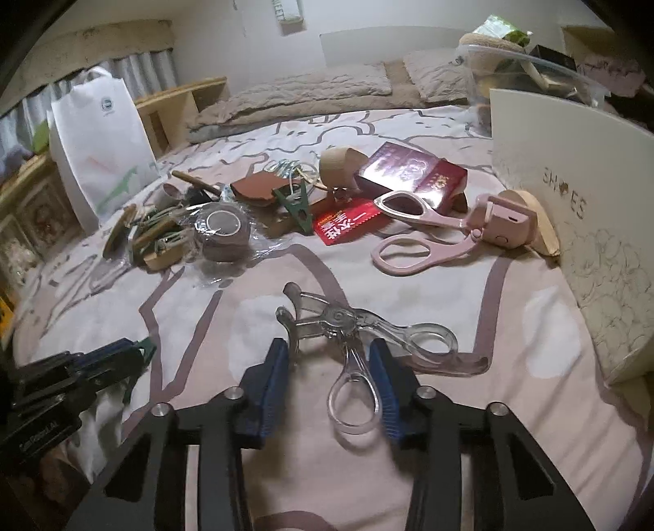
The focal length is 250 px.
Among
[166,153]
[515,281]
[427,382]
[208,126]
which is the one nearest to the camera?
[427,382]

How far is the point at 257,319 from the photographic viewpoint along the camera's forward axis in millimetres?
148

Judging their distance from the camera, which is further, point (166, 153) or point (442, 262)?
point (166, 153)

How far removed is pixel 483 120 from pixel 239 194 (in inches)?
20.17

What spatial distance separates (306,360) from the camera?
0.398ft

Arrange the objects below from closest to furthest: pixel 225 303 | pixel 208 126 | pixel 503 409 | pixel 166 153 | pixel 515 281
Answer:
pixel 503 409
pixel 515 281
pixel 225 303
pixel 208 126
pixel 166 153

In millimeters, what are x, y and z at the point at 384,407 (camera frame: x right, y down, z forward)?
(20, 46, 81)

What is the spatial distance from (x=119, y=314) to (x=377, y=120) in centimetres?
64.5

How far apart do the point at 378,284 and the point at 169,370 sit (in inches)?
5.62

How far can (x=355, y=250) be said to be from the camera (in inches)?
7.25

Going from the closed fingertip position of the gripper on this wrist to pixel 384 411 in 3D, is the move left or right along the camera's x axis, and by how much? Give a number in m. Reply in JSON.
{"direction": "right", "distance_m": 0.019}

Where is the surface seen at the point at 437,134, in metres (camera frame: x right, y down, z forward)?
(0.211, -0.286, 0.401)

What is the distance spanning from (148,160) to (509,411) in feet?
2.687

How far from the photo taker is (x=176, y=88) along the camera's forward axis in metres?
0.693

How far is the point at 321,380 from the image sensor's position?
4.39 inches

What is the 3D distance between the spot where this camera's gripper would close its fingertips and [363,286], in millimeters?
46

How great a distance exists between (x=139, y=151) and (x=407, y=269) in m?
0.726

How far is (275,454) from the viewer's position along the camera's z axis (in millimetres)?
85

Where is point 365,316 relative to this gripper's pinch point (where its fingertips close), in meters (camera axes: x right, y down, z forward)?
(0.018, -0.017, 0.003)

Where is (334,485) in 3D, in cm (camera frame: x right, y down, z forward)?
(0.2, 7.8, 7.2)

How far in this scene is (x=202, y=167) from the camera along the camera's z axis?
0.527m

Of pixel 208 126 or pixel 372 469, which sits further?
pixel 208 126

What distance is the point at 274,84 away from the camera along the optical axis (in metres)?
0.742

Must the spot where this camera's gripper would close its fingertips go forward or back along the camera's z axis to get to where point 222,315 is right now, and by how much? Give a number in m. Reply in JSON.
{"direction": "forward", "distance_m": 0.027}

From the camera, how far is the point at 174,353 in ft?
0.449

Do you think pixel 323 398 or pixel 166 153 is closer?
pixel 323 398

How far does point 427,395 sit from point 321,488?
5.4cm
